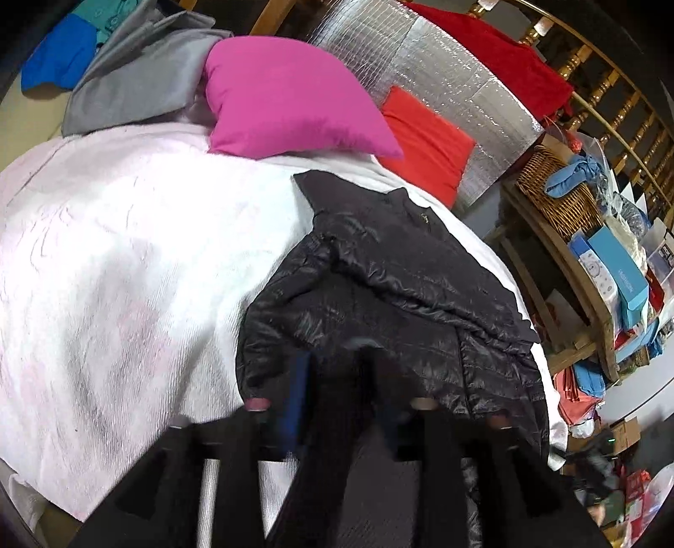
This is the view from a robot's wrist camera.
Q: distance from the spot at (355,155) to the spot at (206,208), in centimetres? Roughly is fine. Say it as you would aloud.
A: Forty centimetres
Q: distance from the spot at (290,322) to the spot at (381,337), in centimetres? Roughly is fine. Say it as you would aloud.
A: Ten centimetres
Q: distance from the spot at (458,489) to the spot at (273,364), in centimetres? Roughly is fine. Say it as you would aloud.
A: Fourteen centimetres
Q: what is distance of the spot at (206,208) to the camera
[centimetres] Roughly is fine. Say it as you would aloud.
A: Twenty-five centimetres
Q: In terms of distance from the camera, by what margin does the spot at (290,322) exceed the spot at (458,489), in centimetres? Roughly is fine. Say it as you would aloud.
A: Fifteen centimetres
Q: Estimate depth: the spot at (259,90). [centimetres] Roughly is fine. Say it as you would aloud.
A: Thirty-one centimetres
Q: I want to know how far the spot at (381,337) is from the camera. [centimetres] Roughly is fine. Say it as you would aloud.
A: Twenty-five centimetres
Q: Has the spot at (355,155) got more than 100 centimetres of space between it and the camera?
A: No
